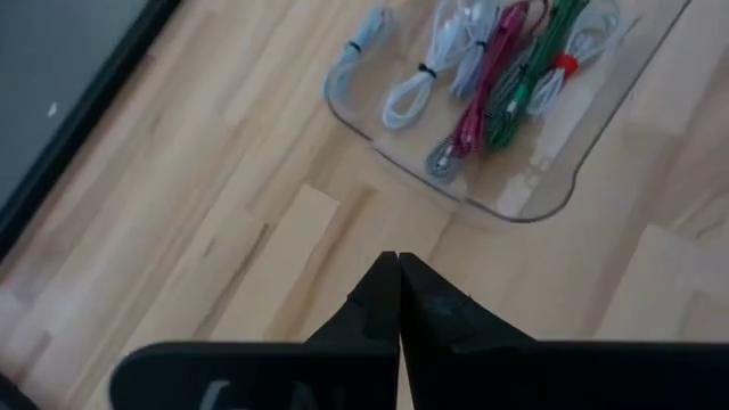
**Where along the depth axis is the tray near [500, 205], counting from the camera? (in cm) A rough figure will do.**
Roughly 32 centimeters

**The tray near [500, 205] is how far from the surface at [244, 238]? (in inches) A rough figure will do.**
Roughly 9 inches

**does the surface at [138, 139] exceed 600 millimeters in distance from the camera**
No

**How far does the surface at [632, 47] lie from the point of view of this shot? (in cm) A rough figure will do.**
Roughly 33 centimeters

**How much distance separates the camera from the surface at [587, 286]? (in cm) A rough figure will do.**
Roughly 30 centimeters

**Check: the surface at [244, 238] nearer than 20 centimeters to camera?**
No

